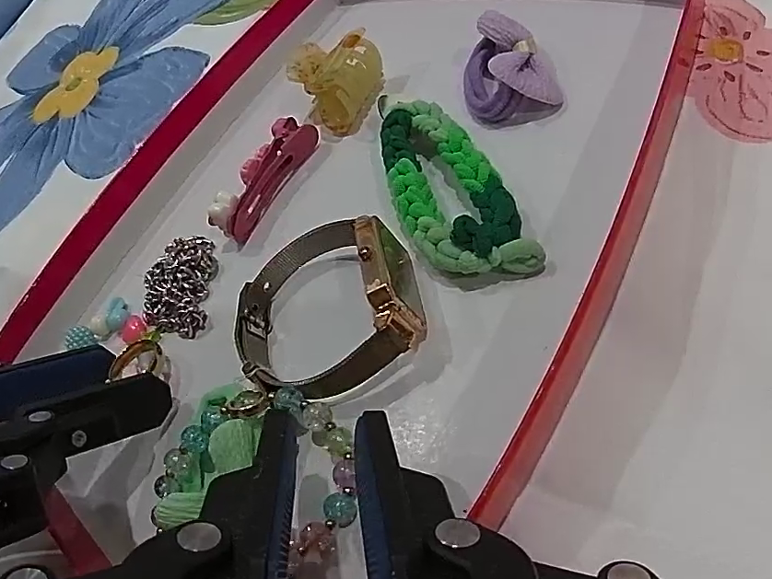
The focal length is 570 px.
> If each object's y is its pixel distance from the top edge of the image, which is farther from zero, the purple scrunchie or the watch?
the watch
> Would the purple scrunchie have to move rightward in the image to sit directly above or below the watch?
no
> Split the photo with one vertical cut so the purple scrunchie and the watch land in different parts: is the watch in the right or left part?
left
